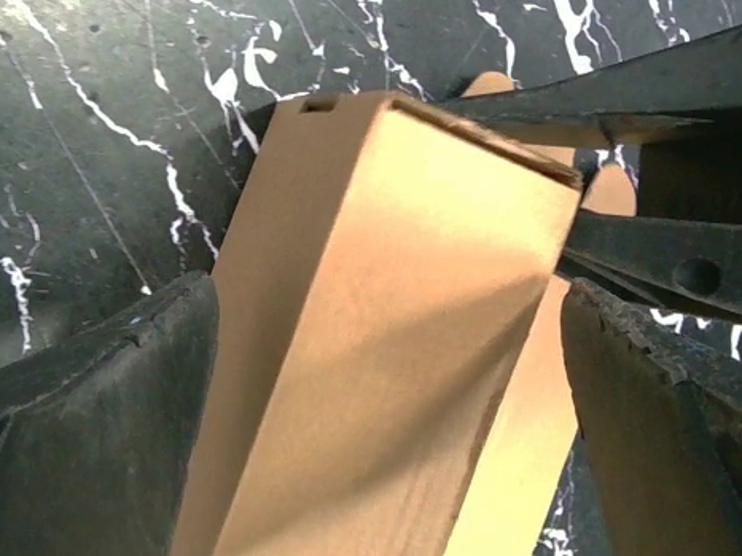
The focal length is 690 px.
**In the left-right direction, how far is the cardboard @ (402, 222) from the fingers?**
Right: 3 mm.

